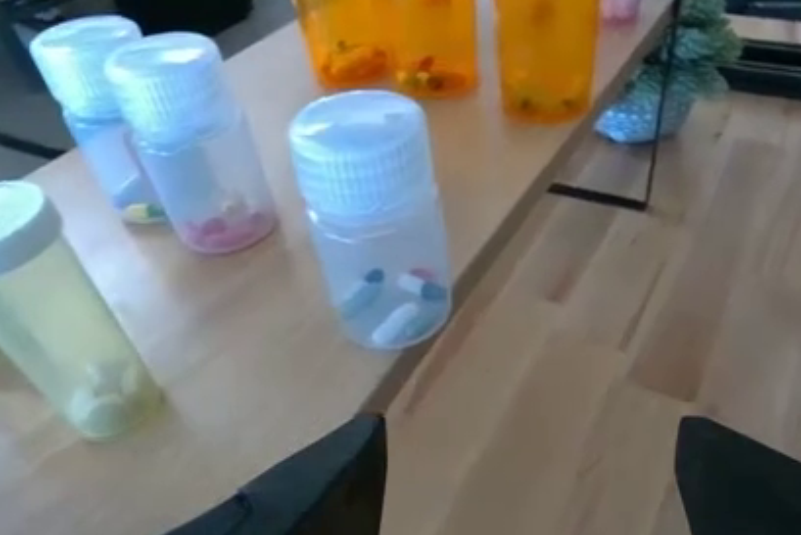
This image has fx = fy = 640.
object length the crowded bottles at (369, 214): 0.07 m
